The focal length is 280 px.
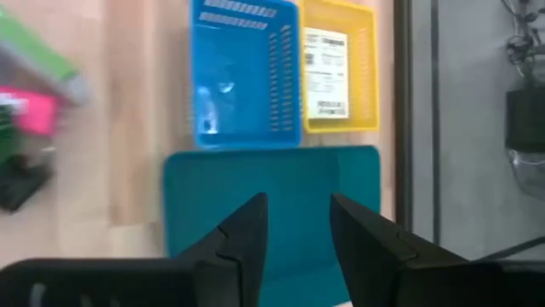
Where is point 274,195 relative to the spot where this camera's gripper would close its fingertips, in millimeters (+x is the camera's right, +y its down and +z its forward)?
(-9, 32, 242)

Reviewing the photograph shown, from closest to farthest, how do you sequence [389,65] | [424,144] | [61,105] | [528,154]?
[61,105]
[389,65]
[424,144]
[528,154]

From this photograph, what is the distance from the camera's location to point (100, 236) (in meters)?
0.27

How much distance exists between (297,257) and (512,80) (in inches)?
115.33

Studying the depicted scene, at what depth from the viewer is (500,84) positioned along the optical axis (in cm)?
226.5

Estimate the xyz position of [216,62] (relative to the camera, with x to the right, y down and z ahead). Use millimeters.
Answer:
(-65, -106, 314)

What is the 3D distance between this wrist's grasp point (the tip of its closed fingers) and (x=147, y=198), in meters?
0.23

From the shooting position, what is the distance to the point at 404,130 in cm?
43.7

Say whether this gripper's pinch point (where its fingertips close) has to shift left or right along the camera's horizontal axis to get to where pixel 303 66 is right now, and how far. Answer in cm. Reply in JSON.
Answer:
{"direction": "right", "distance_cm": 2.2}

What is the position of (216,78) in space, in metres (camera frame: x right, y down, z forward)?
(-0.065, -0.087, 0.314)

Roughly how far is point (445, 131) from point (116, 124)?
2.18 metres

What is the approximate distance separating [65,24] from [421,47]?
2.05 metres

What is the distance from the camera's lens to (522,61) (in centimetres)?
237.2

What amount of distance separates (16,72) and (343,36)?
355 mm

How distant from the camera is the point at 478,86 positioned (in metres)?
2.13

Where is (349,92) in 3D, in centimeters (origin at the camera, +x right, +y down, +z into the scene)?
(10.4, -8.7, 37.8)

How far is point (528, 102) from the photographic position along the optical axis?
2.20 meters

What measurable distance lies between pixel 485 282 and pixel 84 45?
1.073 ft

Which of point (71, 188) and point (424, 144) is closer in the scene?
point (71, 188)

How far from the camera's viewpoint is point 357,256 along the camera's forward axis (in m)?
0.08

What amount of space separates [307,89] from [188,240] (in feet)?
0.75

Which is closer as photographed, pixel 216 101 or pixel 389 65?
pixel 216 101

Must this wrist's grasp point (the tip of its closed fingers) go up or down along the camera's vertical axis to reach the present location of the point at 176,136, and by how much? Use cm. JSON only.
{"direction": "up", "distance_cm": 4.0}

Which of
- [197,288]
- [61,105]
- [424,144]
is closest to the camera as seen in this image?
[197,288]

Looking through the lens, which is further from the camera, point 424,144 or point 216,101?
point 424,144

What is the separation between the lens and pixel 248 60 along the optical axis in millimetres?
330

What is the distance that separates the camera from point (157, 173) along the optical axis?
290 mm
